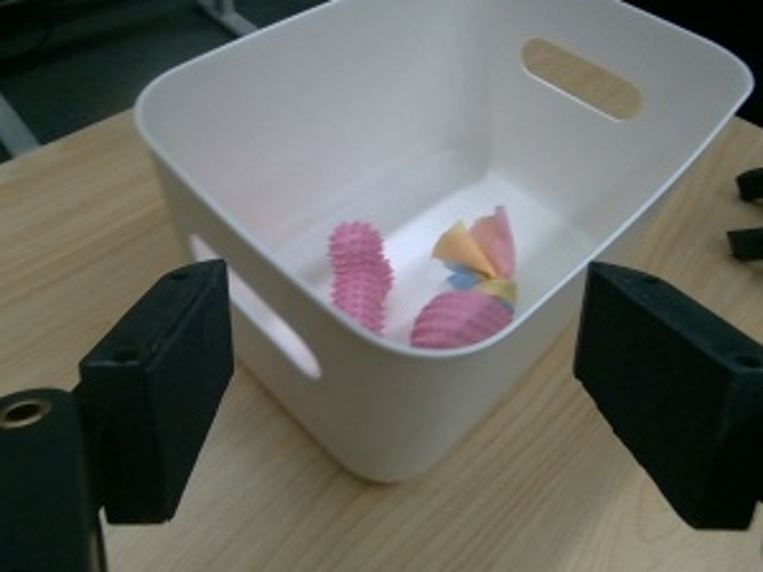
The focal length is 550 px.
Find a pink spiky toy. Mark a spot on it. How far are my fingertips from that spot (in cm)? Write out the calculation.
Where the fingertips would meet: pixel (401, 299), depth ≈ 11.2 cm
Pink spiky toy: pixel (359, 273), depth ≈ 29.4 cm
Forward = object depth − fingertip depth = 29.4 − 11.2 = 18.2 cm
Right of the fingertips ≈ -0.5 cm
Down from the fingertips ≈ -0.3 cm
Total distance = √(forward² + right² + down²) = √(18.2² + (-0.5)² + (-0.3)²) = 18.2 cm
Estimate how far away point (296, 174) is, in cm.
33.5
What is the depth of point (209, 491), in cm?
27.1
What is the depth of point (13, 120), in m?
1.31
